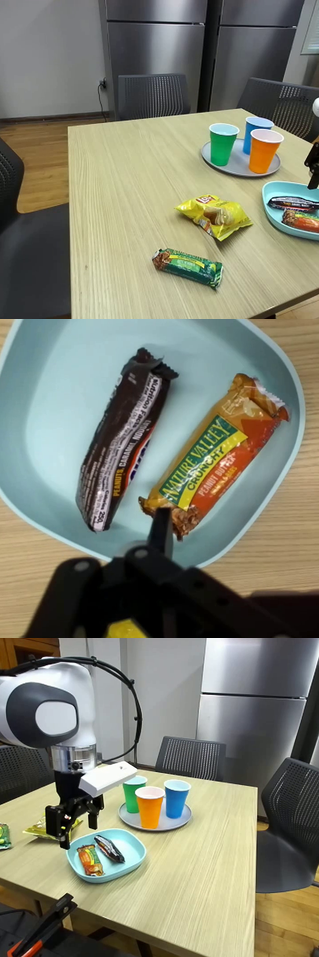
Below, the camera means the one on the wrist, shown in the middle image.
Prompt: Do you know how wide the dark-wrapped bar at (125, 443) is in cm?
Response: 3.3 centimetres

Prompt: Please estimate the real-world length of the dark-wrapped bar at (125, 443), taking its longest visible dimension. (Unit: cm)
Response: 11.9 centimetres

